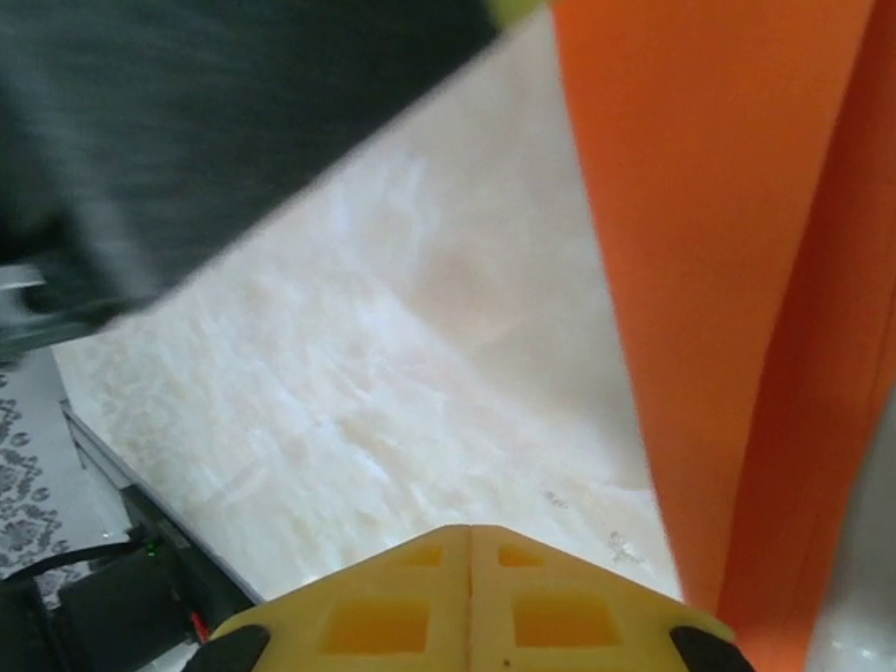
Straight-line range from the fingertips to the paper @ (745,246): 2.3 inches.
